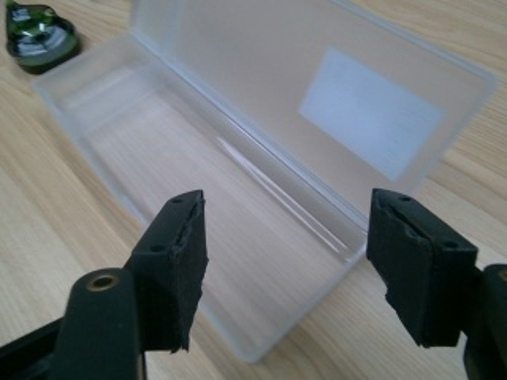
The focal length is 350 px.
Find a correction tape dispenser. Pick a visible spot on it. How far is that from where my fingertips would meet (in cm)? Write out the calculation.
Where the fingertips would meet: at (286, 209), depth: about 11.2 cm
Correction tape dispenser: at (38, 37), depth: about 24.7 cm
Ahead = object depth - fingertip depth = 24.7 - 11.2 = 13.5 cm
Right of the fingertips: about -16.8 cm
Down from the fingertips: about -11.7 cm
Distance = sqrt(ahead^2 + right^2 + down^2) = sqrt(13.5^2 + (-16.8)^2 + (-11.7)^2) = 24.5 cm
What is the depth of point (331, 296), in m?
0.152
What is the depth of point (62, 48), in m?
0.244
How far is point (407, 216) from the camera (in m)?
0.081
